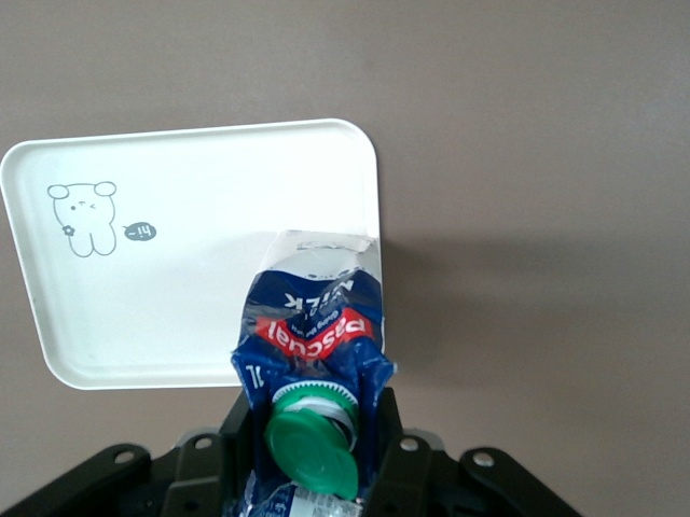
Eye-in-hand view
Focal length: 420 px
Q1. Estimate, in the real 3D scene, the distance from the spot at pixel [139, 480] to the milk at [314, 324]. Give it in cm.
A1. Measured point to point, the spot at pixel [139, 480] and the milk at [314, 324] are 7.9 cm apart.

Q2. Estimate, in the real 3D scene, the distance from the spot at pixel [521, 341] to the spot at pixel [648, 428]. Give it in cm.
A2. Measured point to point, the spot at pixel [521, 341] and the spot at pixel [648, 428] are 14.7 cm apart.

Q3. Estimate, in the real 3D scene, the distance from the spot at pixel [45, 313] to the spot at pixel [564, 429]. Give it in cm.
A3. Measured point to point, the spot at pixel [45, 313] and the spot at pixel [564, 429] are 48.1 cm apart.

